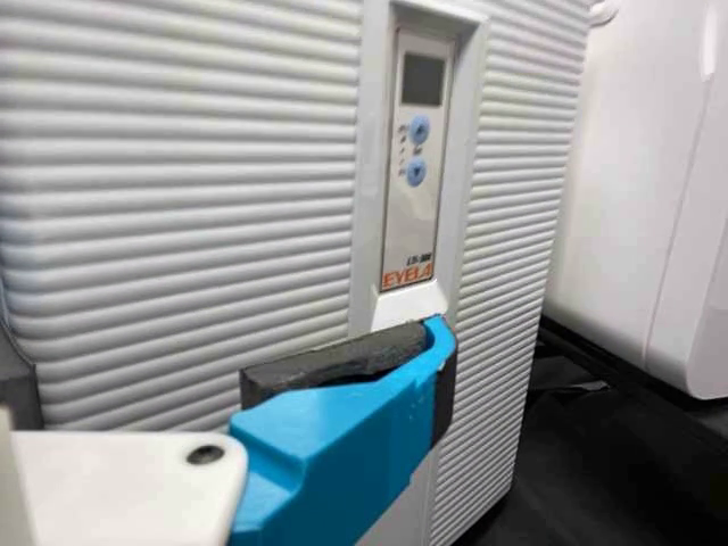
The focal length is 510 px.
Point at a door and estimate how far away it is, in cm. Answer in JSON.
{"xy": [204, 215], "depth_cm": 17.6}
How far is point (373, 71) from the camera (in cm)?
20.7
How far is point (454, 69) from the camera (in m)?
0.239
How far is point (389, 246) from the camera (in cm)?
24.1
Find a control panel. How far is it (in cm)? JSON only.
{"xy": [416, 170], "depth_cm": 24.0}
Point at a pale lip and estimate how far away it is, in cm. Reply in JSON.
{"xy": [410, 305], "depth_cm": 25.9}
